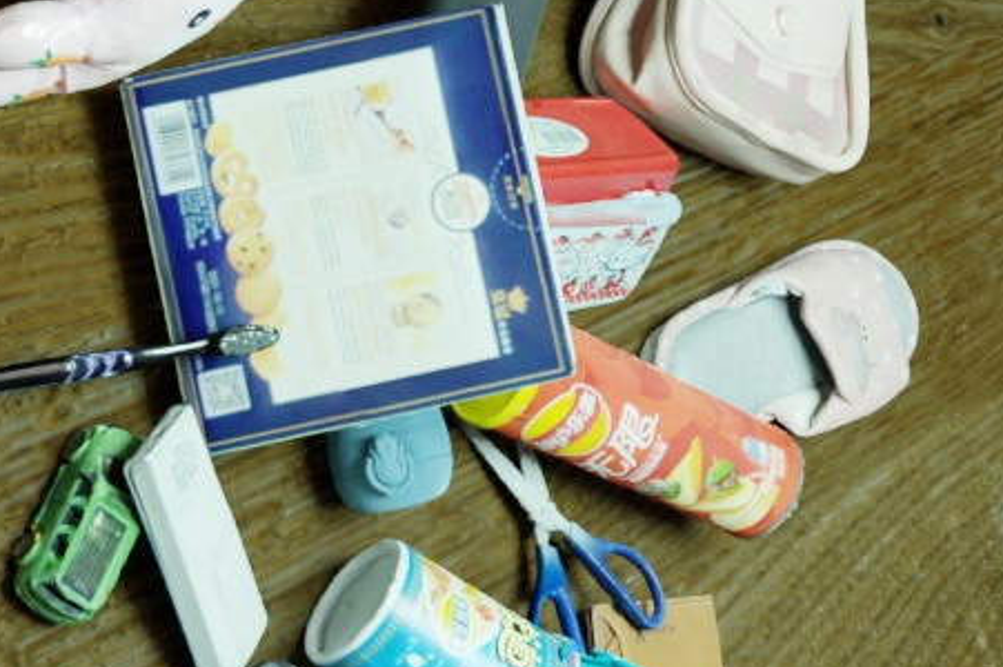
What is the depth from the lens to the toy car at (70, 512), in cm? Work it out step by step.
Edges: (130, 433), (43, 620)
Real size across the line of sight ≈ 9.1 cm
Apparent size = √((130 - 43)² + (620 - 433)²) = 206 px
Focal length ≈ 2040 px
Depth = focal length · real size / apparent size = 2040 · 9.1 / 206 = 90.1 cm
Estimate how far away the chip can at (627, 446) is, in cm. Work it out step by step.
Edges: (466, 401), (773, 527)
Real size across the line of sight ≈ 18.2 cm
Apparent size = √((773 - 466)² + (527 - 401)²) = 332 px
Depth = focal length · real size / apparent size = 2040 · 18.2 / 332 = 111.8 cm
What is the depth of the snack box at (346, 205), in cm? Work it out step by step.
Edges: (154, 271), (539, 190)
Real size across the line of sight ≈ 18.5 cm
Apparent size = √((539 - 154)² + (271 - 190)²) = 393 px
Depth = focal length · real size / apparent size = 2040 · 18.5 / 393 = 96.0 cm
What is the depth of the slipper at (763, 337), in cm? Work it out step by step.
Edges: (679, 379), (898, 269)
Real size across the line of sight ≈ 15.3 cm
Apparent size = √((898 - 679)² + (379 - 269)²) = 245 px
Depth = focal length · real size / apparent size = 2040 · 15.3 / 245 = 127.4 cm
